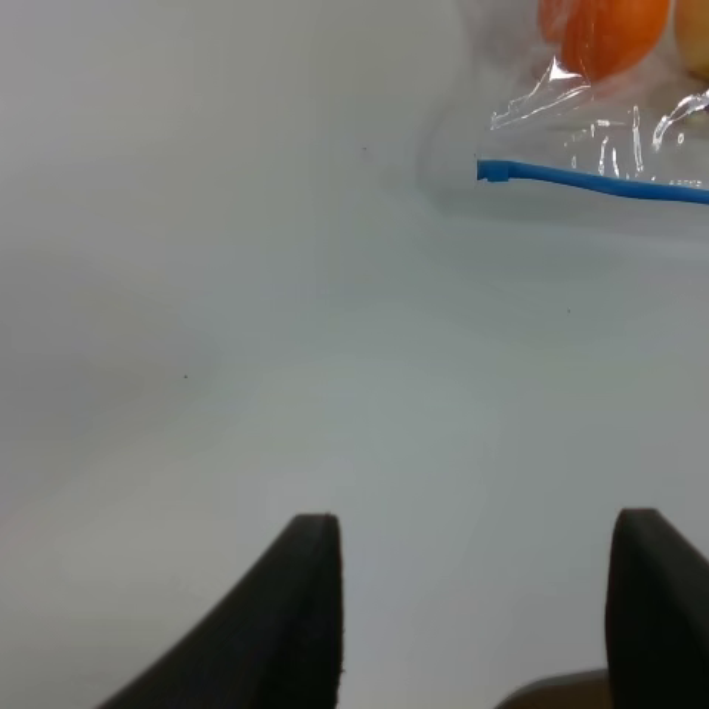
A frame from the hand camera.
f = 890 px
Question: quick check: the zipper strip at <686, 197> left or right of the tool tip
Answer: right

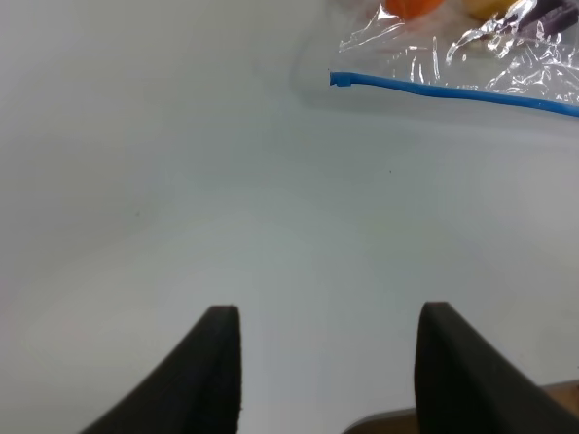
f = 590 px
Question: quick check: the strip at <467, 94> left or right of the tool tip
Answer: right

